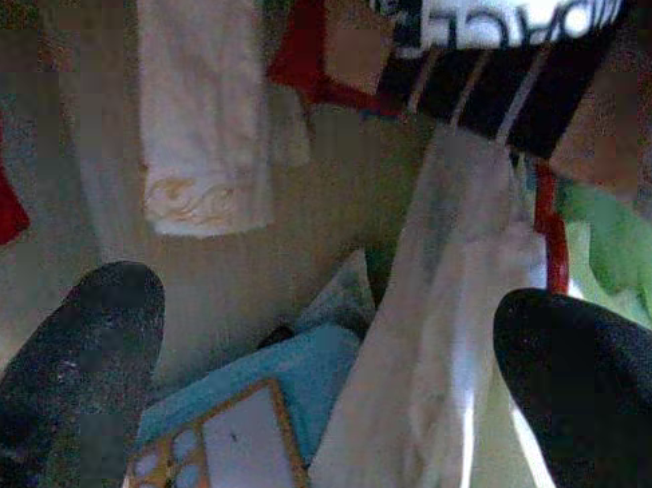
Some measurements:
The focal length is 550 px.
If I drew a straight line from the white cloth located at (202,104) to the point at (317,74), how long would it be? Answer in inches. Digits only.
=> 4.2
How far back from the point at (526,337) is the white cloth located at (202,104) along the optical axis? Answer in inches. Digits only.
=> 9.5
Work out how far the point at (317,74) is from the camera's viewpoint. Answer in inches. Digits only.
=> 10.0
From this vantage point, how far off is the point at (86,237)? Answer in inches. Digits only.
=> 20.9
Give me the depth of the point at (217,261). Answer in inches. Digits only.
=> 23.2
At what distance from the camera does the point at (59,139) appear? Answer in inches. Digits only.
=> 19.0
